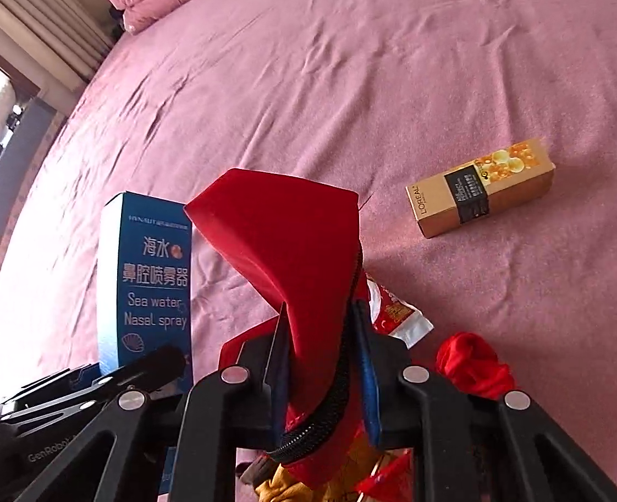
The red zip bag near <296, 264>: more than 7 inches from the lens or not? -> no
Is the distance from the camera to the spot at pixel <259, 249> smaller than the distance from the camera to the spot at pixel <411, 68>? -> yes
Tell me how far into the scene the spot at pixel <95, 348> sits, measured from the camera. Tell me briefly. -> Approximately 18 inches.
Pick the nearer of the spot at pixel <251, 221> and the spot at pixel <459, 318>. Tell me briefly. -> The spot at pixel <251, 221>, it seems.
